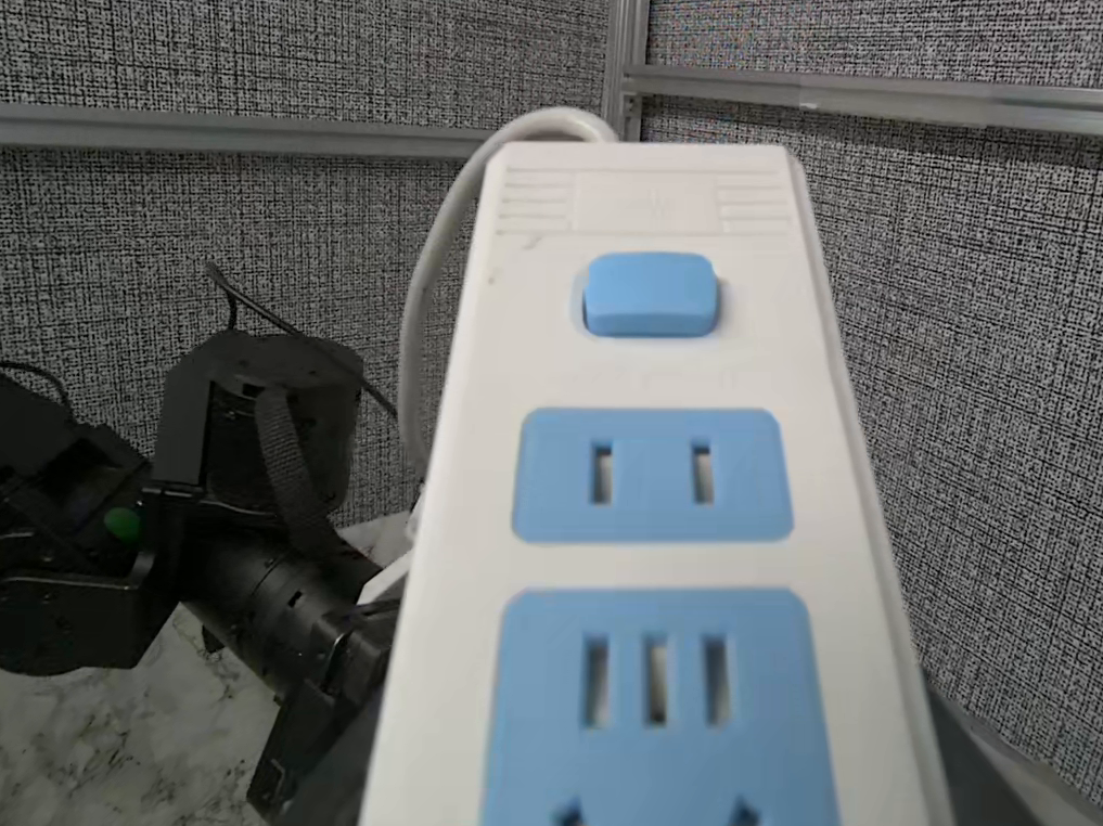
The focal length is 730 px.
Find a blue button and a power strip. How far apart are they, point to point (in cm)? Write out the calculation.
Blue button: pixel (652, 294), depth ≈ 11.0 cm
Power strip: pixel (658, 777), depth ≈ 7.5 cm
Gap across the image ≈ 4.7 cm
Depth gap = 11.0 - 7.5 = 3.5 cm
Straight-line distance = √(gap across the image² + depth gap²) = √(4.7² + 3.5²) = 5.9 cm
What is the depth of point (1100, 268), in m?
0.537
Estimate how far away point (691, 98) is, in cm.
87.8
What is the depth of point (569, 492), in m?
0.094
